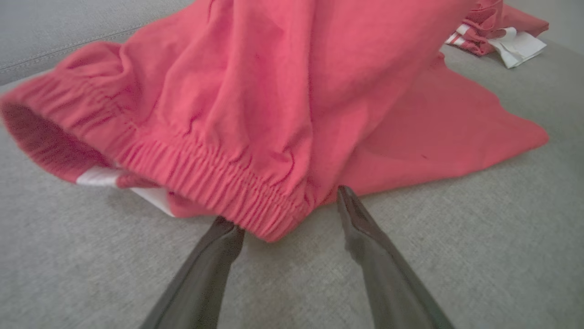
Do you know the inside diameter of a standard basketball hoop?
A standard basketball hoop is about 46 cm (18 inches) across on the inside.

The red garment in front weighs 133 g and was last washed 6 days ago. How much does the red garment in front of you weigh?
133 g

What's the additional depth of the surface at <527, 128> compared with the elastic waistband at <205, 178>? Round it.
8cm.

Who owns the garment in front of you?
I can't tell from the photo.

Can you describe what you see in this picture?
A red garment with a gathered elastic edge lies on a grey fabric surface in front of two dark gripper fingers, with another red and white piece of cloth behind it.

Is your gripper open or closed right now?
My gripper is open, with its two fingers apart.

